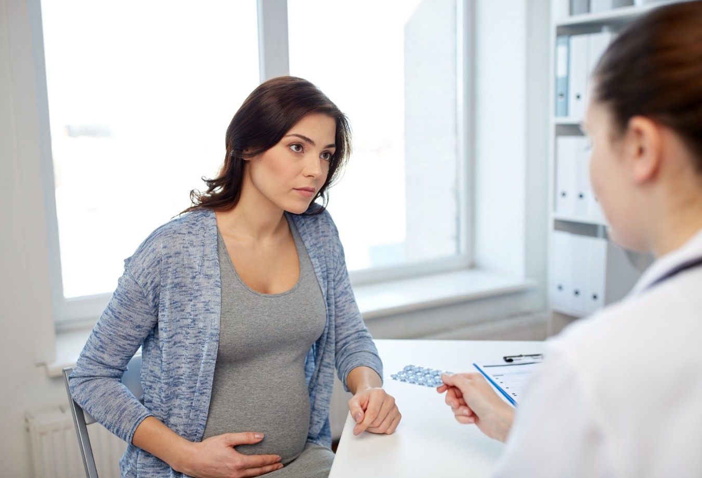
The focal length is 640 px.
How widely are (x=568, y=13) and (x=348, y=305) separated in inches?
67.1

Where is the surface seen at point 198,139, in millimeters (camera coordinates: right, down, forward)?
(-590, -385, 2493)

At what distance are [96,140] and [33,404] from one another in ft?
3.04

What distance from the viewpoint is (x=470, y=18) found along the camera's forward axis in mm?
3115

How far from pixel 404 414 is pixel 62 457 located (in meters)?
1.28

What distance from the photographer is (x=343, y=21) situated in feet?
9.17

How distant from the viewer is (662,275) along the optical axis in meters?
0.61

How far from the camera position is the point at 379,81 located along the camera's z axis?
294 cm

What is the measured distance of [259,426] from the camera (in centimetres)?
143

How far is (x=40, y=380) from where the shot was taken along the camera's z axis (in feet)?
6.64

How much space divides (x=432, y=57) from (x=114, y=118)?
60.1 inches

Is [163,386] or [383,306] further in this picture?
[383,306]

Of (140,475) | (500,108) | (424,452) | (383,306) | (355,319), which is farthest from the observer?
(500,108)

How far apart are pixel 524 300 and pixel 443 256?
1.48 ft

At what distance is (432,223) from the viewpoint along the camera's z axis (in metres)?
3.20

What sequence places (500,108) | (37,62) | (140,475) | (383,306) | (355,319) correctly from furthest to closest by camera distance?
(500,108)
(383,306)
(37,62)
(355,319)
(140,475)

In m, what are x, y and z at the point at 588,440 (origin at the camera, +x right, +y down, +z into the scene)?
(0.21, 0.18, 0.56)

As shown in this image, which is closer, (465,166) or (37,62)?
(37,62)

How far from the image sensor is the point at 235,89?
8.33 feet

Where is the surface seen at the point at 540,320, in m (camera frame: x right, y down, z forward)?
(0.90, 0.39, 3.05)

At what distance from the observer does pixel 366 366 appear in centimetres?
153

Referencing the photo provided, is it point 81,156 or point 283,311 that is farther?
point 81,156

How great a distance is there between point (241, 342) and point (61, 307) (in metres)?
1.18
